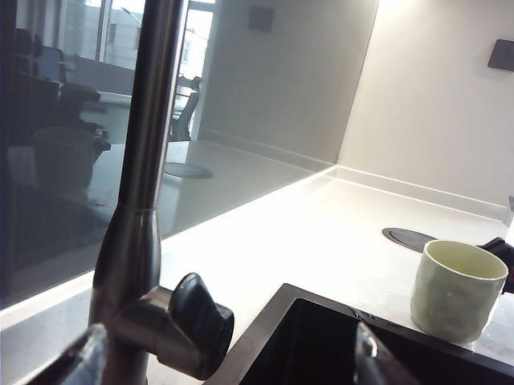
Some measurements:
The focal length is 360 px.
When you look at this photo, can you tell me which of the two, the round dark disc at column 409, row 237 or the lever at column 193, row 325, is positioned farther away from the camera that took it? round dark disc
